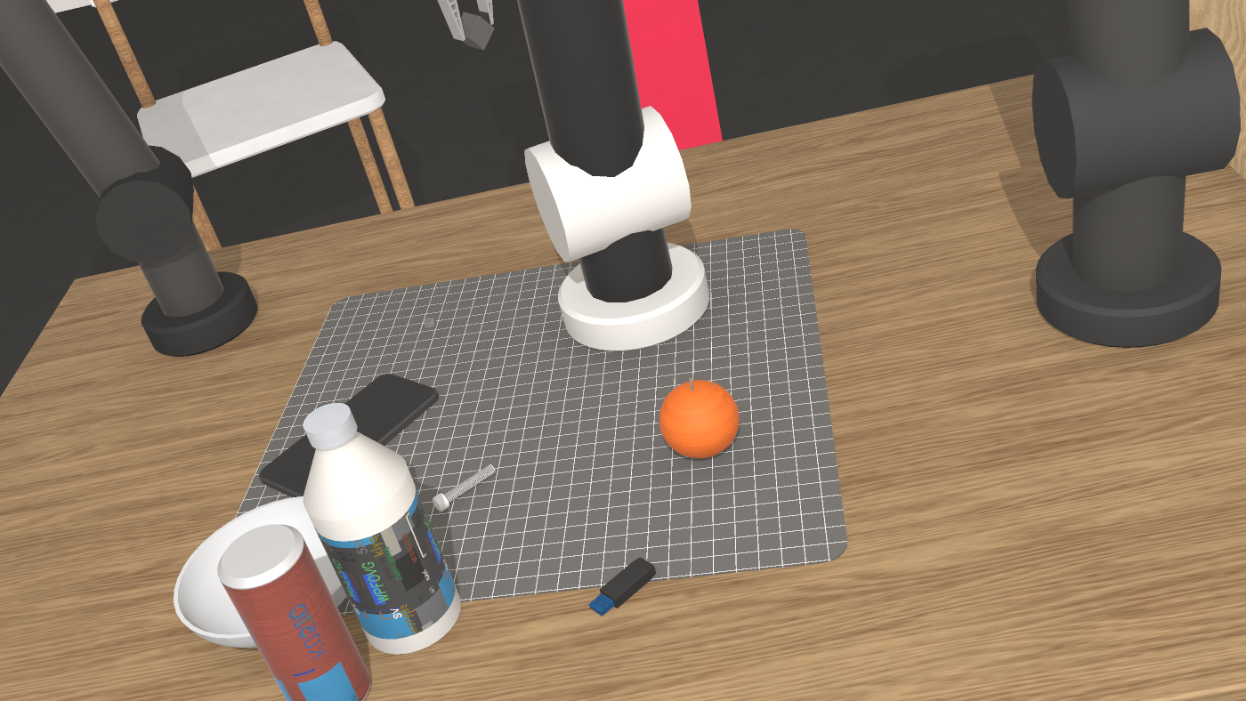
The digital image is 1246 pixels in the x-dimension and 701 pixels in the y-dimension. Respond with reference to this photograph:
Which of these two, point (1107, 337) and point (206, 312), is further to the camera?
point (206, 312)

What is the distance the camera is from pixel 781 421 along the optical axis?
93.9 cm

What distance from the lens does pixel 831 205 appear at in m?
1.196

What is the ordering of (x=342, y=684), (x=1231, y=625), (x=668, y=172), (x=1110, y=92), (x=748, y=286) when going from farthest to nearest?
(x=748, y=286) → (x=668, y=172) → (x=1110, y=92) → (x=342, y=684) → (x=1231, y=625)

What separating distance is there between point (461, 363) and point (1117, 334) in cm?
54.8

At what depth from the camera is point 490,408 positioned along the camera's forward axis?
1.032m

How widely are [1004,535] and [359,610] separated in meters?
0.427

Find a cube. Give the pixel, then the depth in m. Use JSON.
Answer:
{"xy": [476, 30], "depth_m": 1.406}

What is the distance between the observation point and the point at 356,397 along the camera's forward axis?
42.32 inches

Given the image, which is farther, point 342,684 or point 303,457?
point 303,457

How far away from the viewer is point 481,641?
817 mm

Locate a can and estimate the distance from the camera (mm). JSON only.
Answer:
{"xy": [292, 616], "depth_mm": 730}

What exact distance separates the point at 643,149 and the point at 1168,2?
396mm

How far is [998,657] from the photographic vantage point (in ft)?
2.362

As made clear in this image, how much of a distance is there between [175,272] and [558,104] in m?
0.467

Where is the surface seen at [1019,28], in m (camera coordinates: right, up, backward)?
(0.983, 0.798, -3.029)

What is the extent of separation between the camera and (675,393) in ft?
2.975

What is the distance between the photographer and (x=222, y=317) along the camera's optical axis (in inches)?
47.47

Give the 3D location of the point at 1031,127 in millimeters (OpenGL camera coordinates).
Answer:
(415, 226, -1240)
